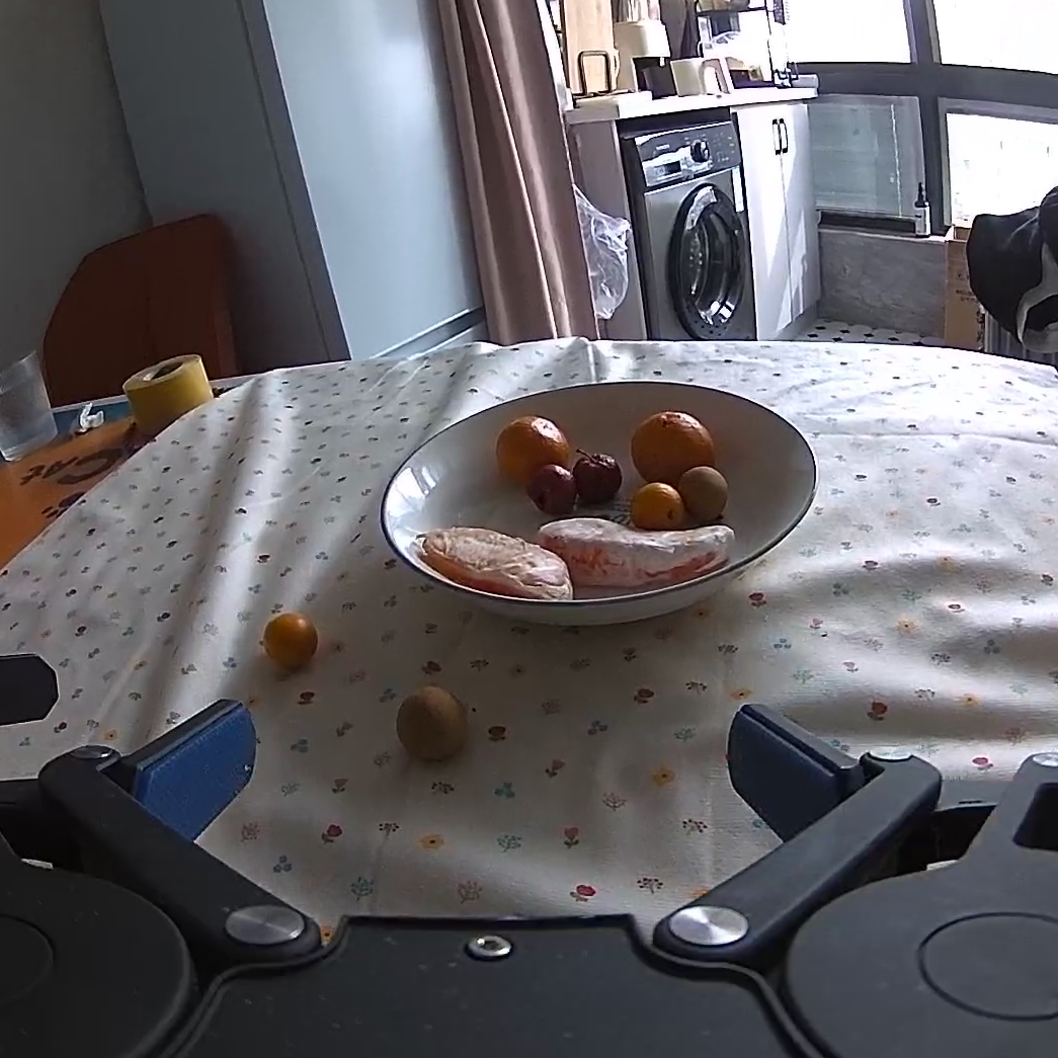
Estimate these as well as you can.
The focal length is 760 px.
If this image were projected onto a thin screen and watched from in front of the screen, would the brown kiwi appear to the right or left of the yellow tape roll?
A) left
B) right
B
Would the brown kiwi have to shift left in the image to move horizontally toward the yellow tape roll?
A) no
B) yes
B
